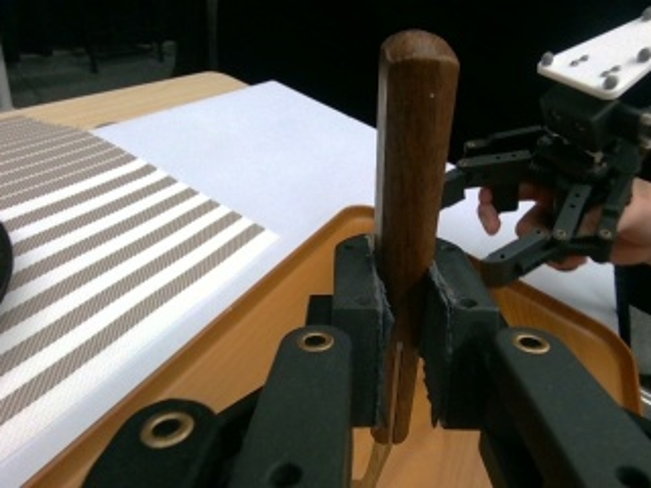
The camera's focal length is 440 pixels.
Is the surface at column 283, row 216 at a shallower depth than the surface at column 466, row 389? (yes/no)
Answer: No
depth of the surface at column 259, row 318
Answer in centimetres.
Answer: 28.6 cm
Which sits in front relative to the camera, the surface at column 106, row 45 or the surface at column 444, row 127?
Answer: The surface at column 444, row 127
